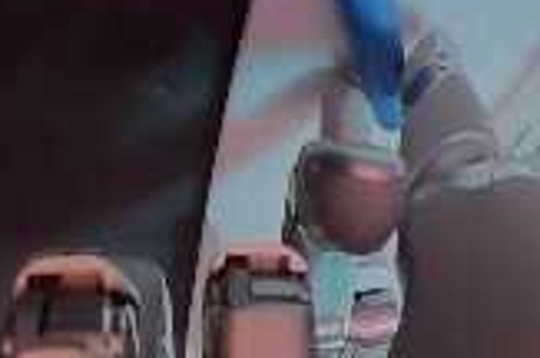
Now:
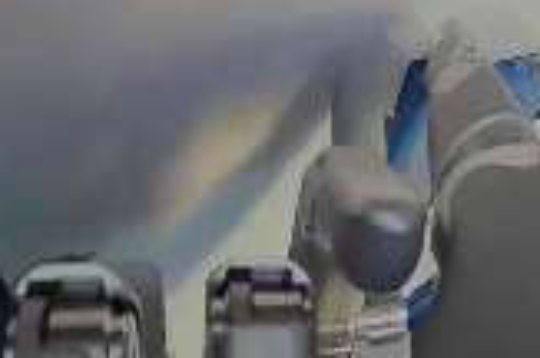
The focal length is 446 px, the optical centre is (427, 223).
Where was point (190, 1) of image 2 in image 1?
out of view
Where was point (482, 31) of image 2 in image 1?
out of view
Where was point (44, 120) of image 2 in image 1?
out of view
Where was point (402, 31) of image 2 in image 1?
out of view
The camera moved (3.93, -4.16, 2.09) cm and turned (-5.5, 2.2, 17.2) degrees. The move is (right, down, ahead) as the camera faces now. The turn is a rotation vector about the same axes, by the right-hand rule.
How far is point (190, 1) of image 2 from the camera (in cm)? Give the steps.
Match in image 1: out of view, so can't triangulate
Depth by eye ≈ 7.9 cm
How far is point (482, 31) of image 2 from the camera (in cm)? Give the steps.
Match in image 1: out of view, so can't triangulate
Depth by eye ≈ 14.9 cm
